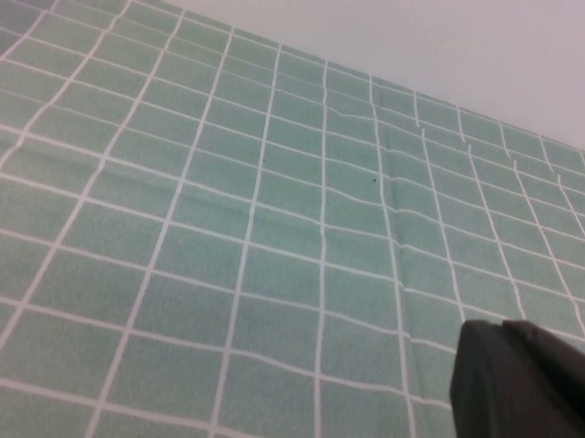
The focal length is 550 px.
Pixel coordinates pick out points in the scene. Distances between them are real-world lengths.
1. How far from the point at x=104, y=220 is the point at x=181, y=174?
3.1 inches
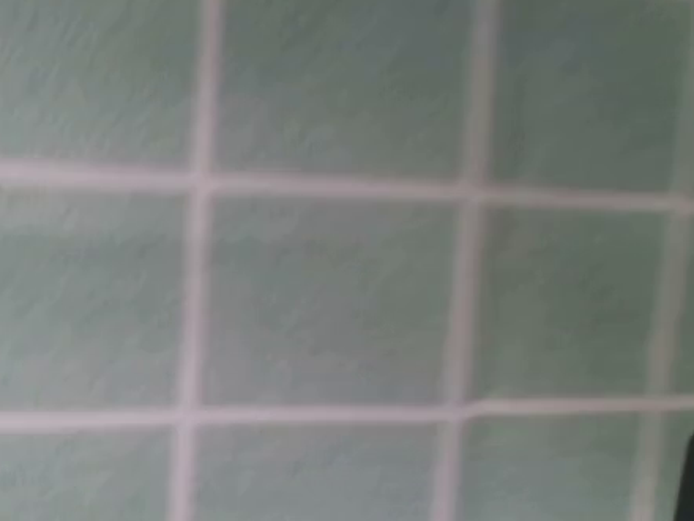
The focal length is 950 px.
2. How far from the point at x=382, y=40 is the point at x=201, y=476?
3.5 inches
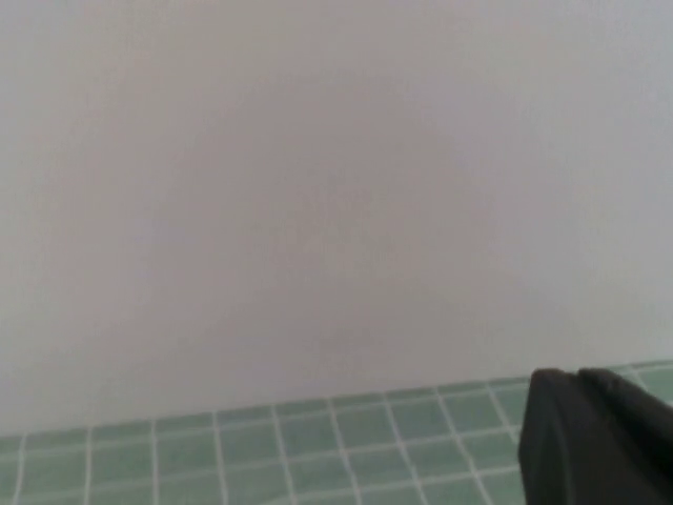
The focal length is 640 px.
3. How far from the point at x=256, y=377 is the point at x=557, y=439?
20.5 inches
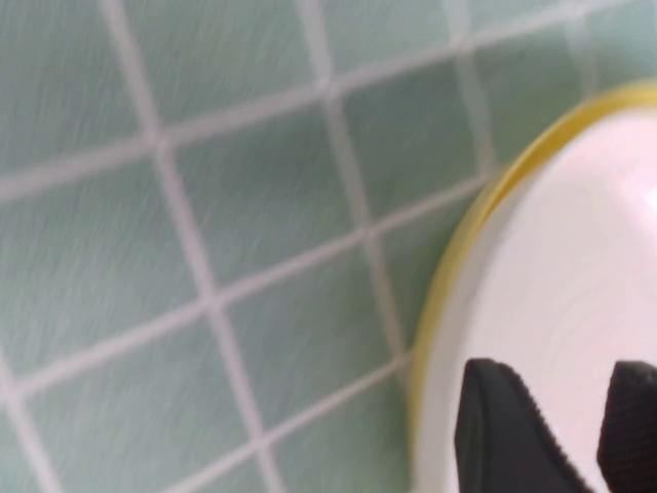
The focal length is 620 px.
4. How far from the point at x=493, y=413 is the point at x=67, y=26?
5.5 inches
